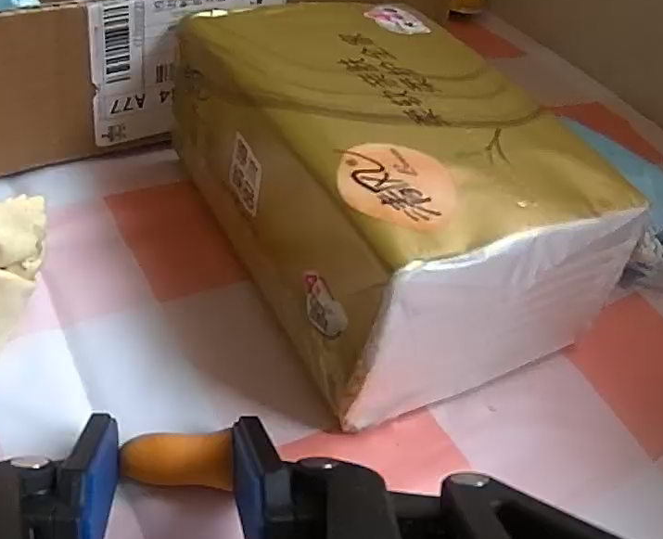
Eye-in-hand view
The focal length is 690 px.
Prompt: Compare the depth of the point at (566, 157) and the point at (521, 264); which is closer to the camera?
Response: The point at (521, 264)

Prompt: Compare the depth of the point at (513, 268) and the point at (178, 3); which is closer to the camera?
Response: The point at (513, 268)

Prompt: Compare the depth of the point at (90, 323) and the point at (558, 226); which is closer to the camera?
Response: The point at (558, 226)

